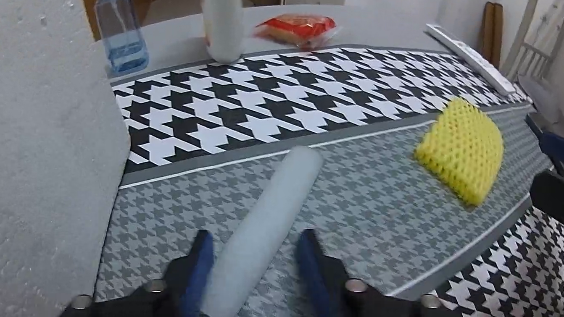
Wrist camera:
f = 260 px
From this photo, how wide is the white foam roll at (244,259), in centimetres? For the white foam roll at (244,259), the width is 2.3 centimetres.
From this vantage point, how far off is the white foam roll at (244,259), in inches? In this image, the depth of the white foam roll at (244,259) is roughly 4.5 inches.
